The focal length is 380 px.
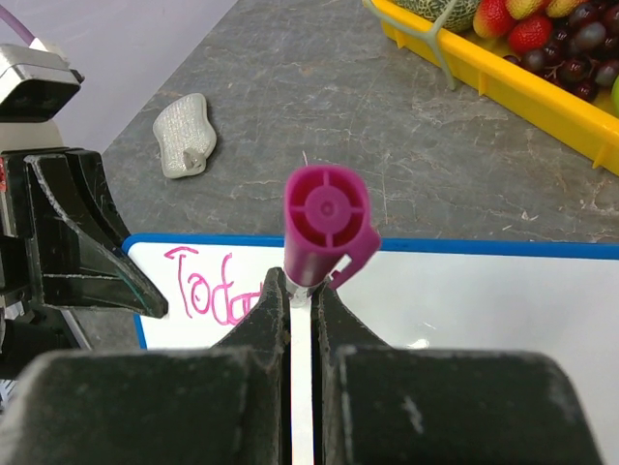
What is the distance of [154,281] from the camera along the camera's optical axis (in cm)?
25.1

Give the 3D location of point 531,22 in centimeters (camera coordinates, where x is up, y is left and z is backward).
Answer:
(19.1, -20.3, -33.9)

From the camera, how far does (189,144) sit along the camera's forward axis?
1.650ft

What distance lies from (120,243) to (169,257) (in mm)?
43

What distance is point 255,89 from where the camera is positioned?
0.528 metres

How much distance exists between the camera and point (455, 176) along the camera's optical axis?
0.354m

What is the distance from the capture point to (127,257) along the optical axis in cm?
25.1

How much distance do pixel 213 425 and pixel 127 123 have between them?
0.762 meters

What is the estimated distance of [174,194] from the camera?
1.646 ft

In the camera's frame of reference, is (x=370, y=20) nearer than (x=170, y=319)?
No

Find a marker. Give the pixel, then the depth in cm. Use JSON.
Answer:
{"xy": [328, 213], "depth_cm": 6.1}

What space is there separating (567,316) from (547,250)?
0.029m

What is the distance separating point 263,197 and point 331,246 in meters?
0.382

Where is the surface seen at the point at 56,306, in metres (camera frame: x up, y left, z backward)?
(-0.049, 0.168, -0.250)

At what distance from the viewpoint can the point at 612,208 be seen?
29.0 cm

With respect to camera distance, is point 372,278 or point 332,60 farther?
point 332,60

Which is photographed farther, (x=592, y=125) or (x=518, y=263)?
(x=592, y=125)

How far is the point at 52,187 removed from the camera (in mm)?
227
